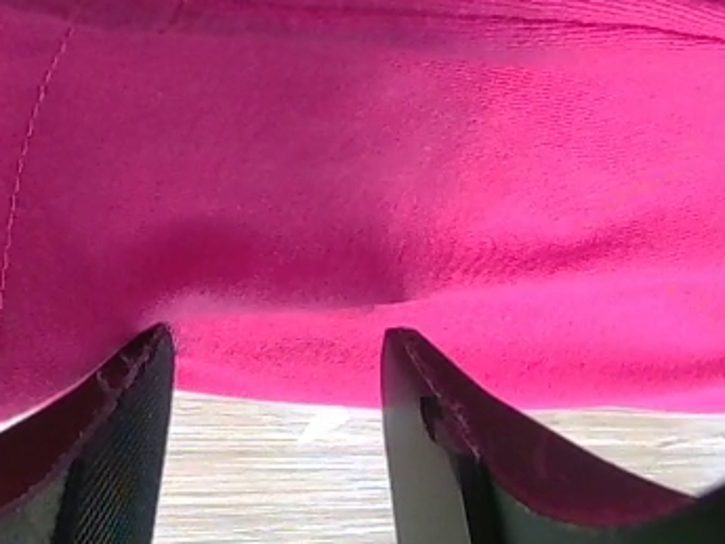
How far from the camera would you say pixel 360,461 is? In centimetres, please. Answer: Roughly 21.6 centimetres
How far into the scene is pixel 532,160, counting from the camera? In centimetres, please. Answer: Roughly 13.7 centimetres
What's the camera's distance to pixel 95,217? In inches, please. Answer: Roughly 4.7 inches
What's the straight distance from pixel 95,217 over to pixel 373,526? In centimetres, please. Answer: Roughly 16.5 centimetres
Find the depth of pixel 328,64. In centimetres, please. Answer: Roughly 11.1 centimetres
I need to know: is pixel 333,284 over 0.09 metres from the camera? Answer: Yes
